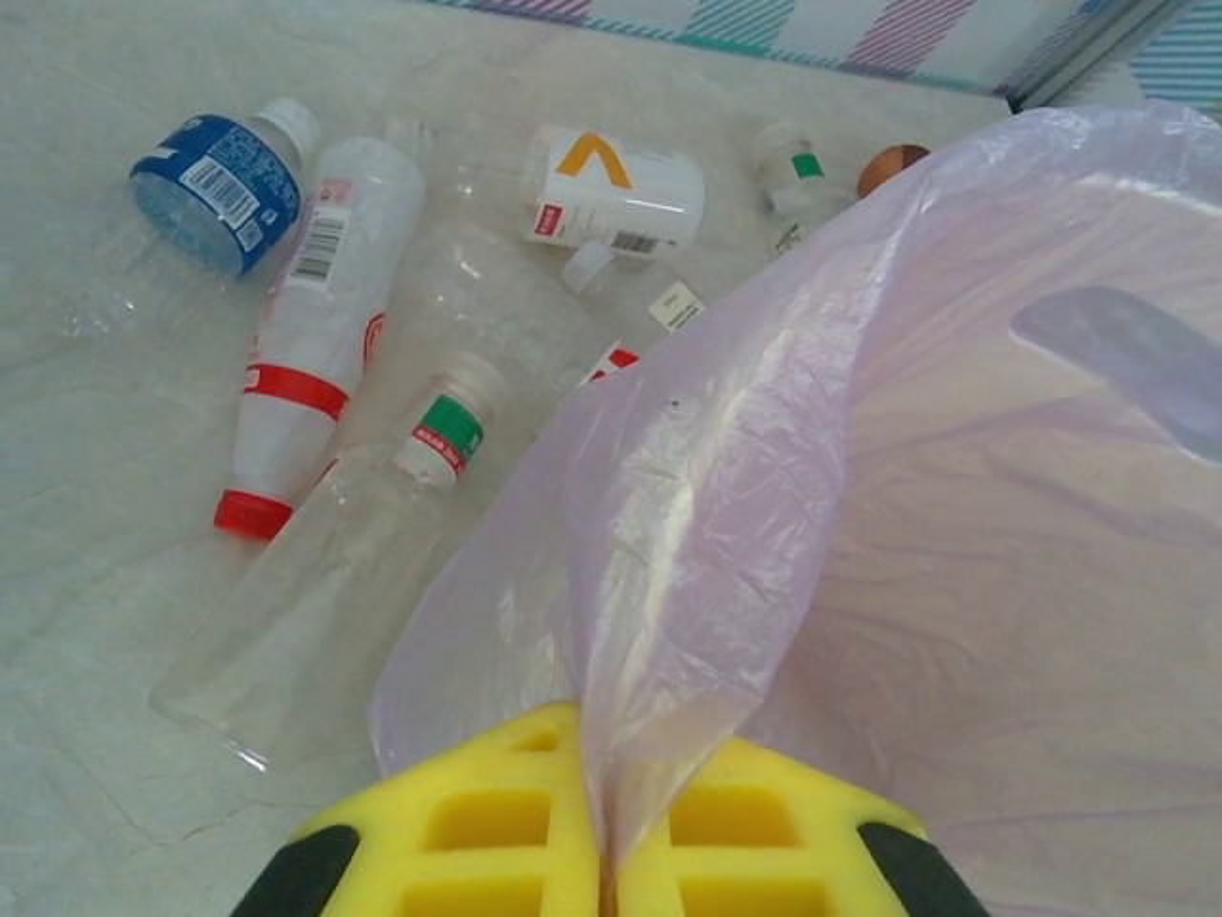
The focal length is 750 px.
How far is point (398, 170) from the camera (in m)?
0.379
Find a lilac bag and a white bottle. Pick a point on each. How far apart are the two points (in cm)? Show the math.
Lilac bag: at (1003, 654), depth ~ 20.6 cm
White bottle: at (325, 314), depth ~ 34.8 cm
Offset across the image ~ 26.9 cm
Depth offset = 34.8 - 20.6 = 14.2 cm
Straight-line distance = sqrt(offset across the image**2 + depth offset**2) = sqrt(26.9**2 + 14.2**2) = 30.4 cm
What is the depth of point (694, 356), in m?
0.089
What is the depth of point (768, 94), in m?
0.610
